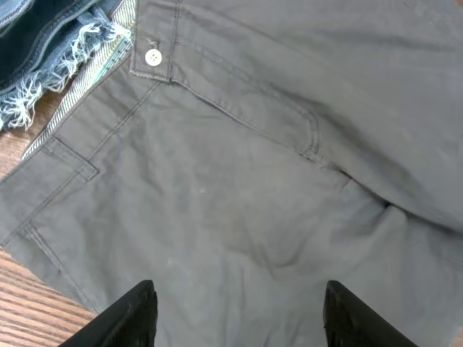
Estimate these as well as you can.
Input: Lining up with the button seen at column 154, row 55 — what's the left/right and up/down move for the gripper, in mm?
Output: Left by 85 millimeters, then up by 44 millimeters.
Input: How distant is the grey fabric seen at column 286, row 161 from the gripper fingertips, in mm?
Output: 257 millimeters.
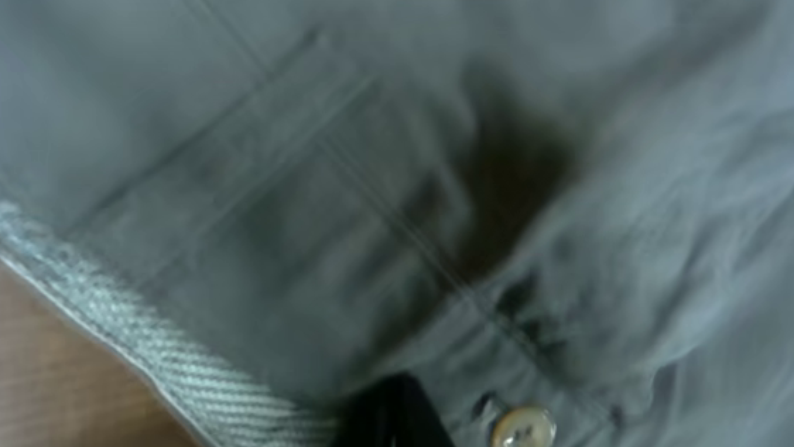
Input: Lining up with the button seen at column 524, row 432 — what's the left/right and up/down move for the gripper, in mm?
Output: Right by 31 millimeters, then down by 16 millimeters.
Input: How distant is the grey fabric seen at column 481, row 186 from the gripper fingertips, in mm?
Output: 49 millimeters.
